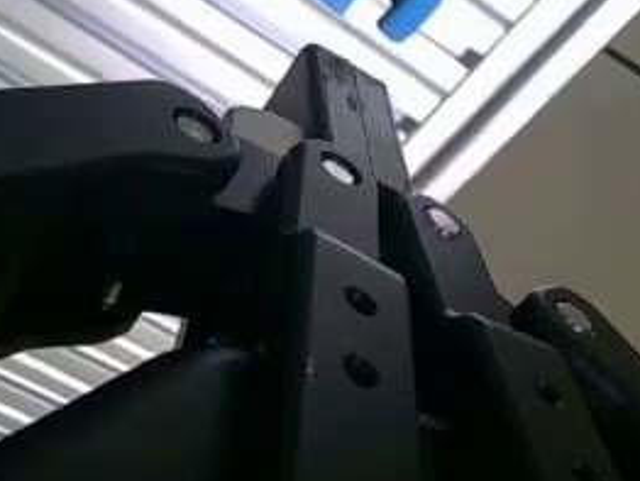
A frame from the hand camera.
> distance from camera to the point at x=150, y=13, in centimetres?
roughly 37.7 centimetres
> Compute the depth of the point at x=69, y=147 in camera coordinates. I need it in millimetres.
roughly 95 millimetres
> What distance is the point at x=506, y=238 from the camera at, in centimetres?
roughly 150.7 centimetres
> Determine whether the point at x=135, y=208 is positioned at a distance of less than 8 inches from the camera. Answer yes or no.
yes
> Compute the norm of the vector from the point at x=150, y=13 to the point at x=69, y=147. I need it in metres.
roughly 0.297 metres
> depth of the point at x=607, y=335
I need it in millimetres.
roughly 117 millimetres
